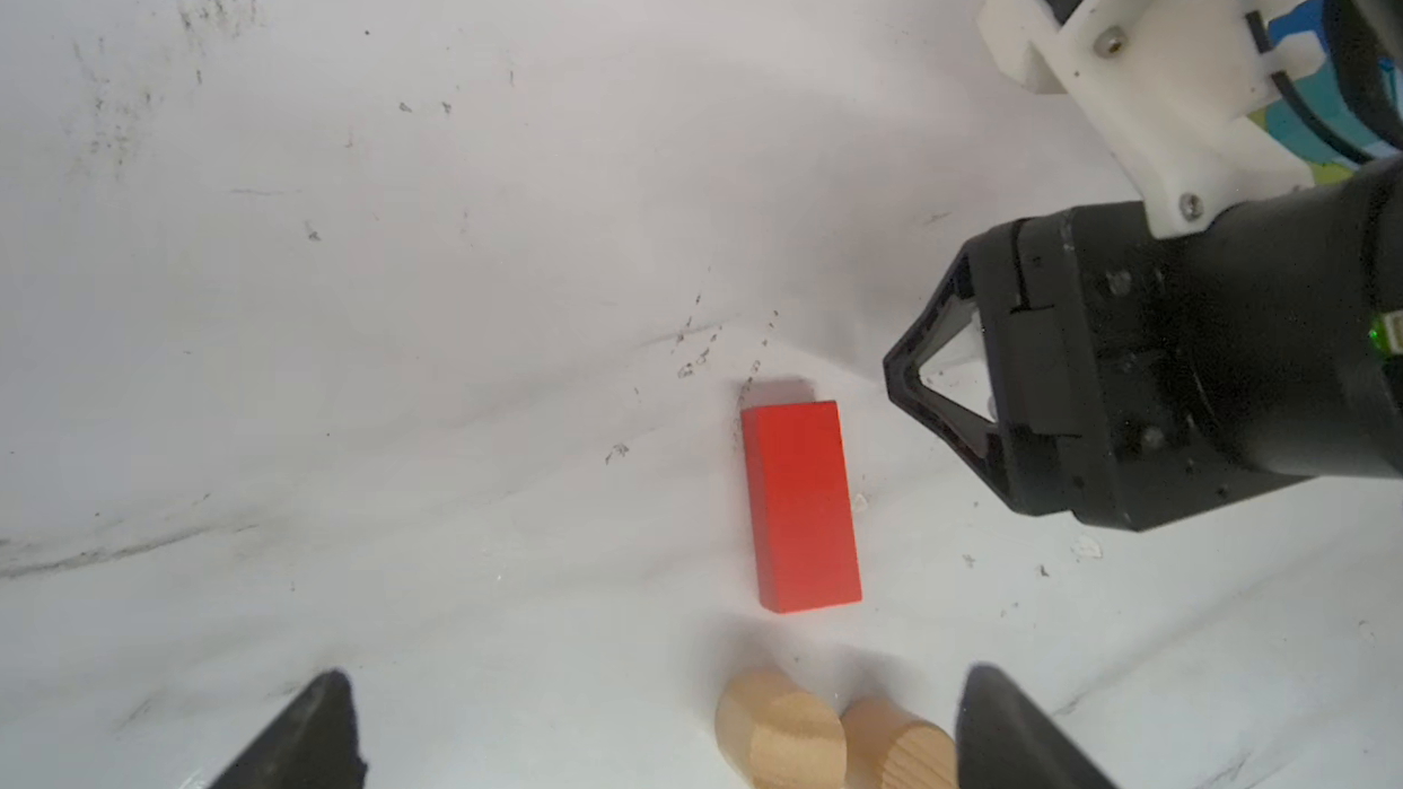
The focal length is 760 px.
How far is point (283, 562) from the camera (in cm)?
21.6
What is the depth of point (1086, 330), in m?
0.161
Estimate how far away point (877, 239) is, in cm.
29.0
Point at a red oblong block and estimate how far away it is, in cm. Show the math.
Location: (797, 445)
Edge pixels: (752, 512), (850, 500)
Size in pixels = sqrt((850 - 752)**2 + (512 - 500)**2) = 99 px
True size ~ 3.3 cm
Depth = focal length * true size / size in pixels = 760 * 3.3 / 99 = 25.3 cm
